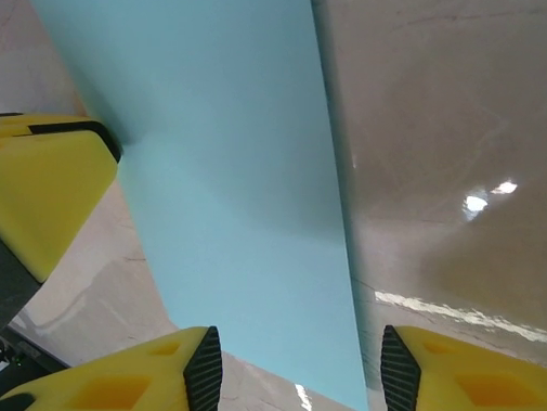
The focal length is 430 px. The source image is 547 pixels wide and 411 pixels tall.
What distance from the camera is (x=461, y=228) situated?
8.2 cm

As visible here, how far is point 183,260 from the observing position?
160 mm

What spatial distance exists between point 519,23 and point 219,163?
0.258 feet

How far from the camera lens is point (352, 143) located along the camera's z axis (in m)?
0.087

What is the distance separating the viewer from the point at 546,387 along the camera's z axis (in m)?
0.062

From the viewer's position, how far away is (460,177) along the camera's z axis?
0.251 ft

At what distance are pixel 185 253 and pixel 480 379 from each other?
0.109 m

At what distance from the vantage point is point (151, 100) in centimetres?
12.1

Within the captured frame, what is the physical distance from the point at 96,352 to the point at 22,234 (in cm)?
23.5

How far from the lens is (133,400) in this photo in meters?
0.072

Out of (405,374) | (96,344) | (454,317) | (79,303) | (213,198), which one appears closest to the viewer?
(405,374)

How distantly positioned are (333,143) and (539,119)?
0.039 meters

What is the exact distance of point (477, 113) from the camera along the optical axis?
0.226 feet

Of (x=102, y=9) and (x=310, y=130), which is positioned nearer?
(x=310, y=130)

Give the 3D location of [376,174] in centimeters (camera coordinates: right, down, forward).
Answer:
(2.1, -0.7, 8.7)

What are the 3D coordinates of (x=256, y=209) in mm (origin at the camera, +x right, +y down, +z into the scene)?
(-5, 1, 118)

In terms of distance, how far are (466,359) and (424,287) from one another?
2.6 centimetres

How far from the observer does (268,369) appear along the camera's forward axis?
0.540 ft

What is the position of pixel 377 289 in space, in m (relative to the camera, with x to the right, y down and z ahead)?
(0.026, 0.021, 0.105)

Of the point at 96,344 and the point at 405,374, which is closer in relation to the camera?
the point at 405,374

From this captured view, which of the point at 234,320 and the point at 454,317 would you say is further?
the point at 234,320

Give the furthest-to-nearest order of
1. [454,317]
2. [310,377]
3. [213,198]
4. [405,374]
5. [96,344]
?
[96,344] → [310,377] → [213,198] → [454,317] → [405,374]

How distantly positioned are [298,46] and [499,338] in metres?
0.075
